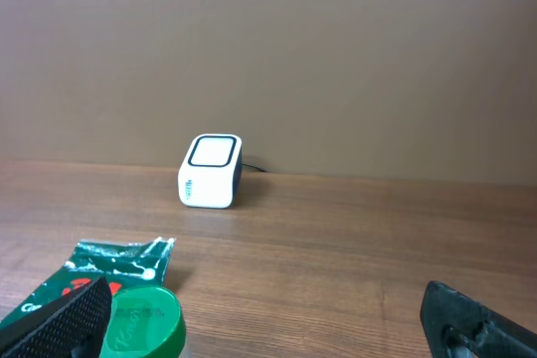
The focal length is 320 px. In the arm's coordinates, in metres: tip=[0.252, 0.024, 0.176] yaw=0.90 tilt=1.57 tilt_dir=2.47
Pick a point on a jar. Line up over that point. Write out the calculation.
Jar: pixel (146, 326)
Spot straight below the gripper: below the image
Error right in the image ≈ -0.062 m
Error up in the image ≈ 0.044 m
Image right, in the arm's axes = (cos(yaw), sin(yaw)) = (cos(0.90), sin(0.90)) = (0.622, 0.783)
Image up, in the arm's axes = (-sin(yaw), cos(yaw)) = (-0.783, 0.622)
Move = error right × image right + error up × image up = -0.062 × (0.622, 0.783) + 0.044 × (-0.783, 0.622) = (-0.073, -0.021) m
Target = tip + move = (0.252, 0.024) + (-0.073, -0.021) = (0.179, 0.003) m
Length of the move = √((-0.073)² + (-0.021)²) = 0.076 m
Lined up already (within 0.02 m)? 0.076 ≥ 0.02, so no
